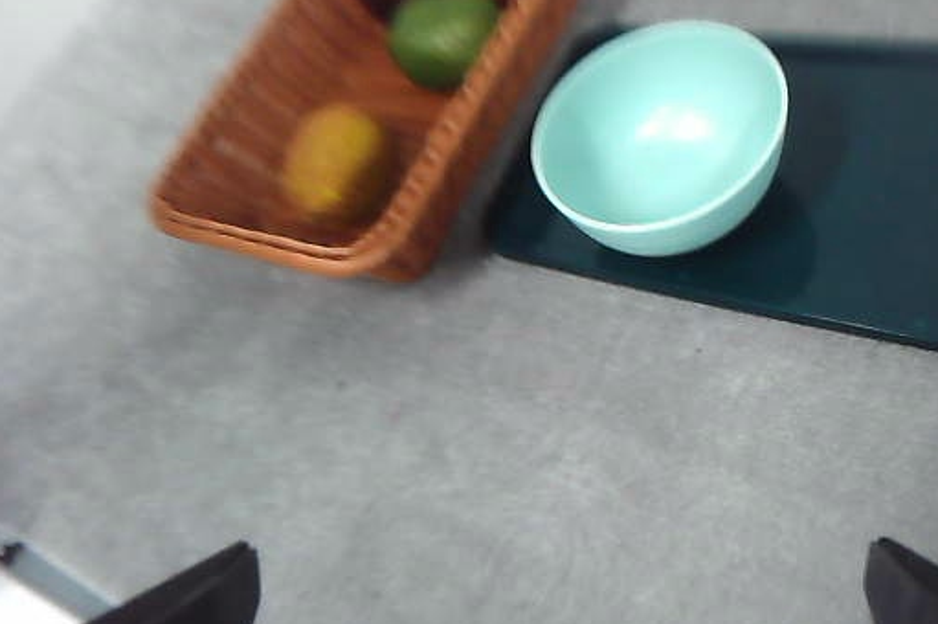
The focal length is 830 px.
Query: How wide is the yellow-brown fruit located at column 340, row 162 where the fingers would close on it? A rough figure will do.
Result: approximately 6 cm
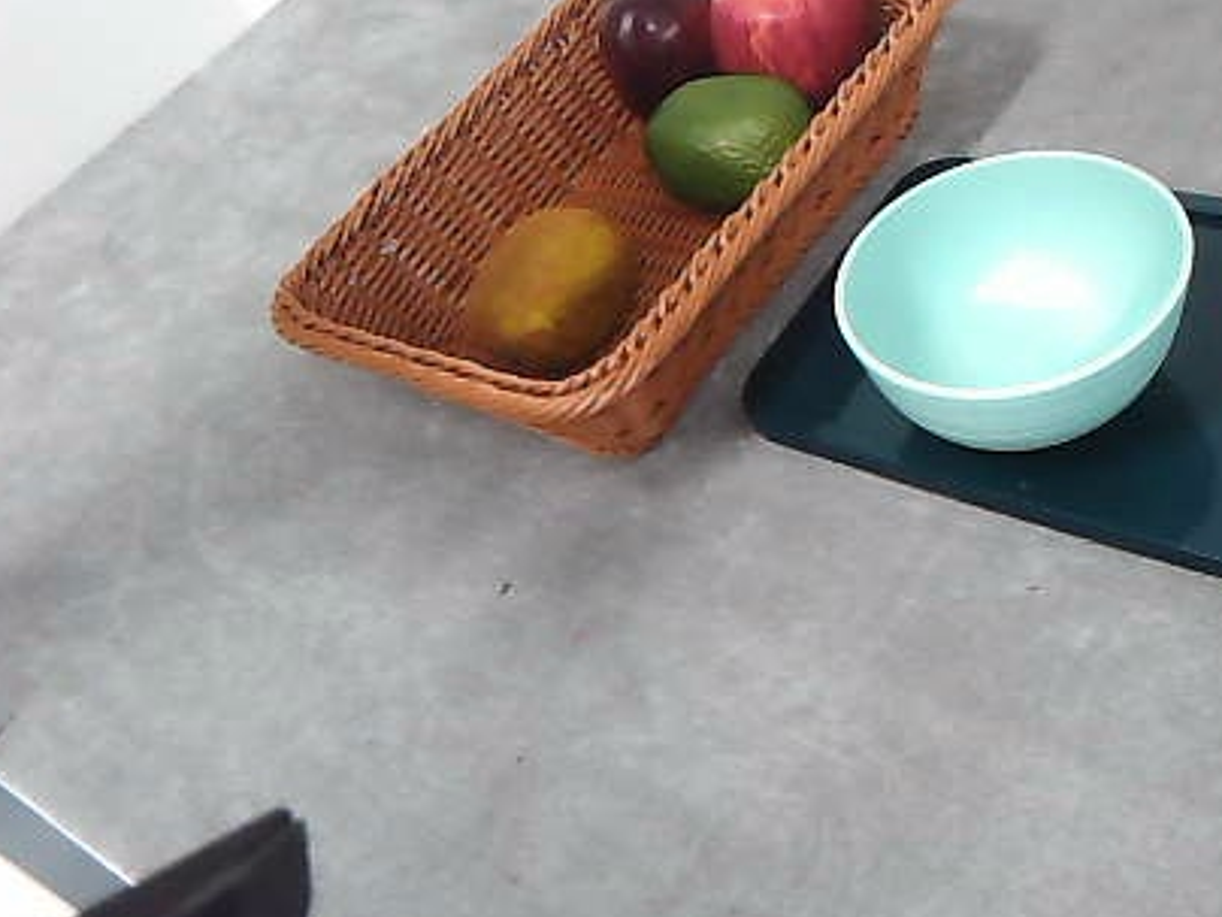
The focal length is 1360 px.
Query: How wide is the bowl located at column 1017, row 292 where the fingers would close on it? A rough figure will do.
Result: approximately 12 cm
